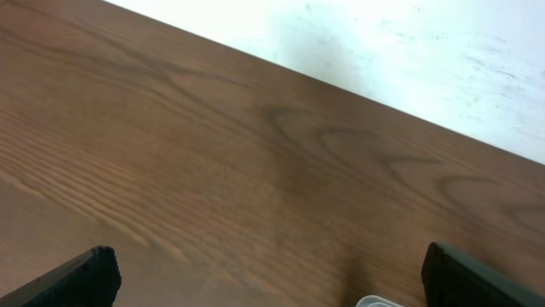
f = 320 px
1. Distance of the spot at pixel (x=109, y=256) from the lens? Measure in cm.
9.1 cm
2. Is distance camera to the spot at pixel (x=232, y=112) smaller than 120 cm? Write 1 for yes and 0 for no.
1
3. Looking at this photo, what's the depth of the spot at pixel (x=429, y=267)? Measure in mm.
94 mm
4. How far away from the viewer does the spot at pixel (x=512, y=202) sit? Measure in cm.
50.2 cm
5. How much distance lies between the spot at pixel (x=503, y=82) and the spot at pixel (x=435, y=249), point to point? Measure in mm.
448 mm
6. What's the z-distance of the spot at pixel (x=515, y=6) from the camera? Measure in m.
0.348 m
